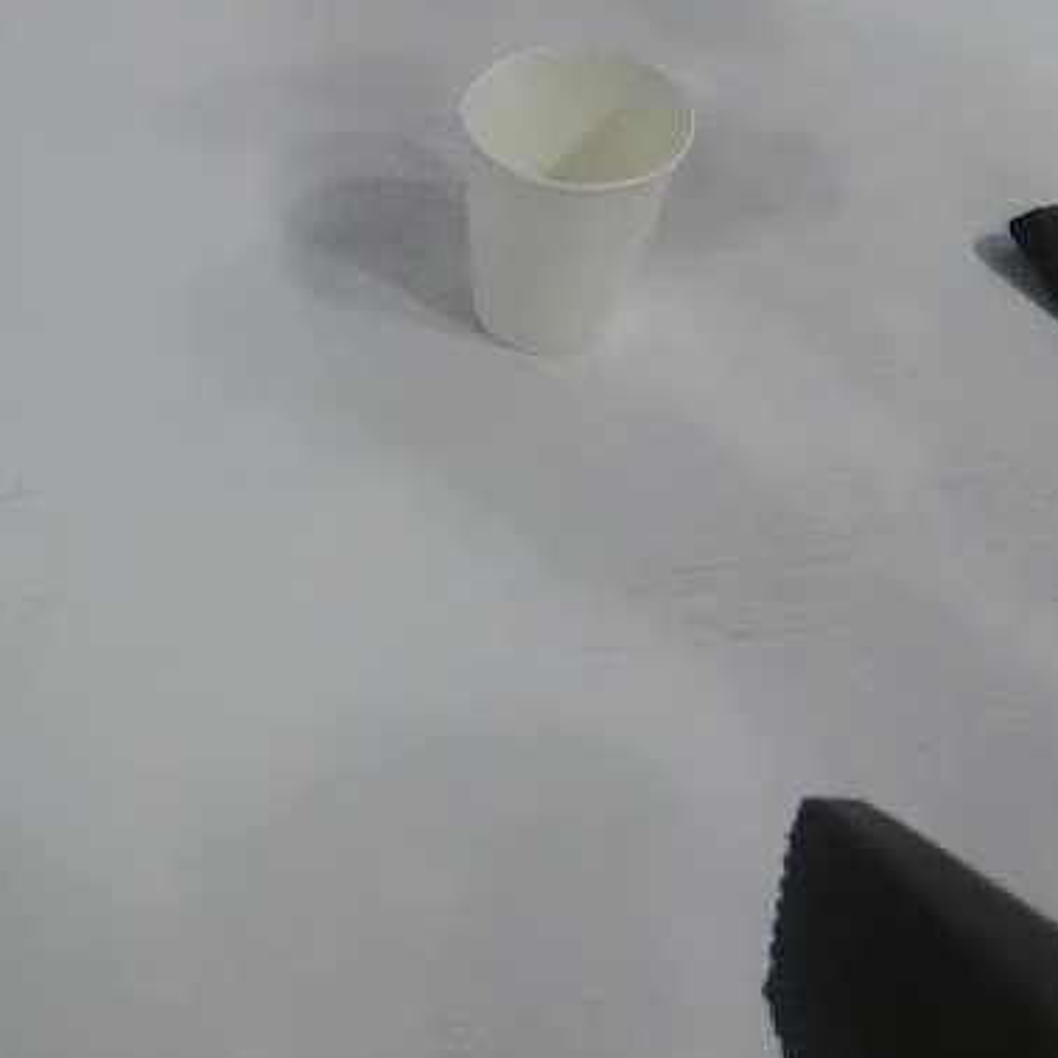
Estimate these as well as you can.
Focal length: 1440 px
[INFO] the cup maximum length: 0.10 meters
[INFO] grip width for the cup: 0.06 meters
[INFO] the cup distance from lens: 0.49 meters
